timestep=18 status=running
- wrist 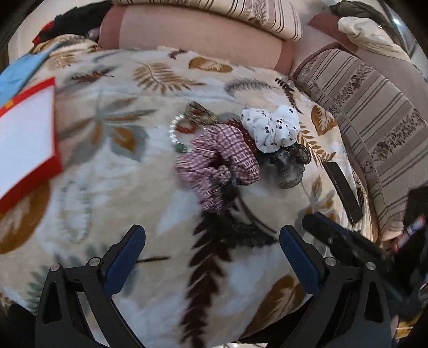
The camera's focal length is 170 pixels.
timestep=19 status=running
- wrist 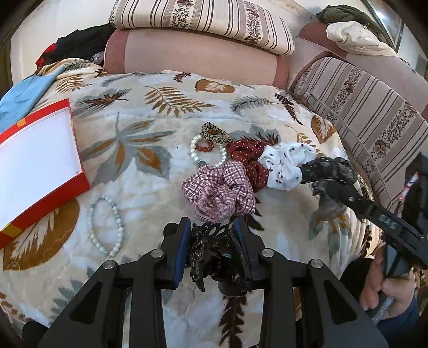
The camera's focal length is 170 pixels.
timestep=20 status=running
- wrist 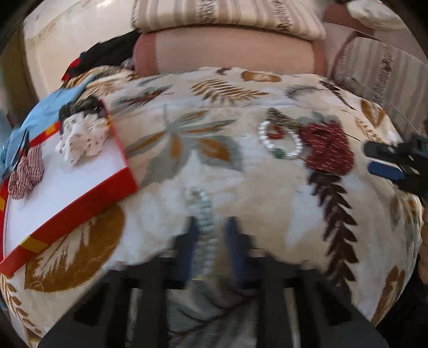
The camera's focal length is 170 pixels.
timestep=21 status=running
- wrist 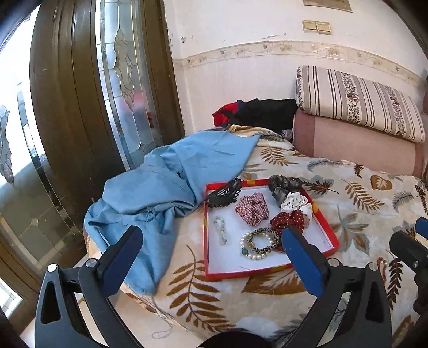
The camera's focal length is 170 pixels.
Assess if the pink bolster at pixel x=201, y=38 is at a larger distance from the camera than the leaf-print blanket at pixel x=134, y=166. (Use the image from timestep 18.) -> Yep
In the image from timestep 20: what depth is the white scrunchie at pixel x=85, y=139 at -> I'd say 5.8 inches.
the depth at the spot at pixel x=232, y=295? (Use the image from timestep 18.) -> 8.1 inches.
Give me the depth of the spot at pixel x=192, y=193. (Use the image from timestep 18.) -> It's 11.0 inches away.
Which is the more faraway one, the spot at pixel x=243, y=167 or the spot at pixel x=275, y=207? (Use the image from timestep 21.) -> Looks like the spot at pixel x=243, y=167.
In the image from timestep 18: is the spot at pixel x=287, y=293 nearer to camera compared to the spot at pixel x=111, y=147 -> Yep
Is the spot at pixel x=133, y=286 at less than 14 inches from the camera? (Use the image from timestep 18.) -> Yep
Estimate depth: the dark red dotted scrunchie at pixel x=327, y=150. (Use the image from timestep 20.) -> Somewhere near 6.2 inches.
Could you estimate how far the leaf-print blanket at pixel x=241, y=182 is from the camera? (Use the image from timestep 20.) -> It's roughly 6.1 inches from the lens.
